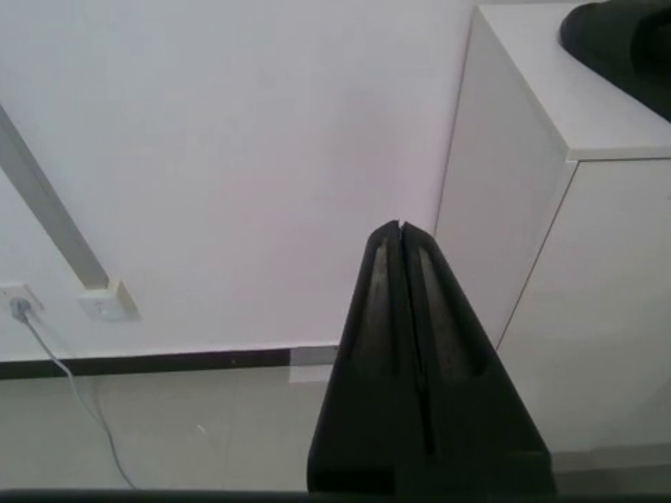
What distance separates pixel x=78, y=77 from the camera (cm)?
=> roughly 48.2 cm
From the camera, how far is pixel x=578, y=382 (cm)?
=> roughly 49.8 cm
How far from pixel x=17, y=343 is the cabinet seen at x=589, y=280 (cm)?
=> roughly 88.2 cm
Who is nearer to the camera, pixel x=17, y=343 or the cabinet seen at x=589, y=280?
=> the cabinet seen at x=589, y=280
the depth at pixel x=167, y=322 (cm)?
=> roughly 78.2 cm
